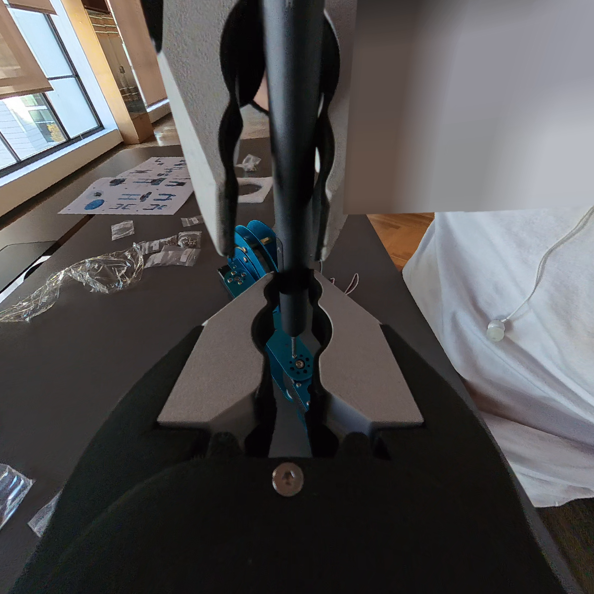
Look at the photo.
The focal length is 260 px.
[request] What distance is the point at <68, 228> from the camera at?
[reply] That's 53.4cm.
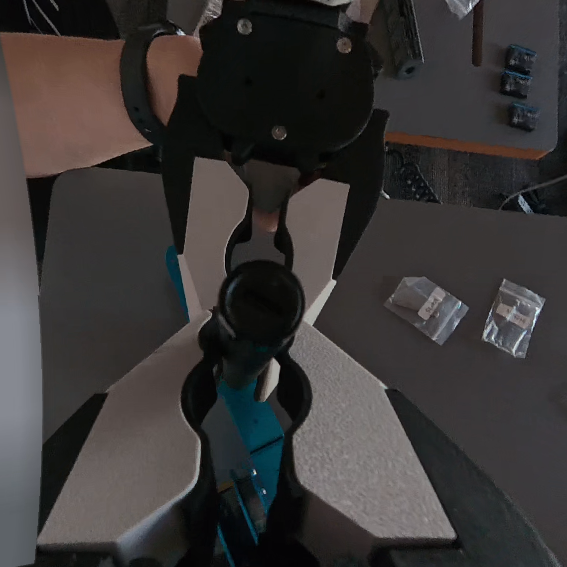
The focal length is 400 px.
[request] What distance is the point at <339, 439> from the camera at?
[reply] That's 7.9cm.
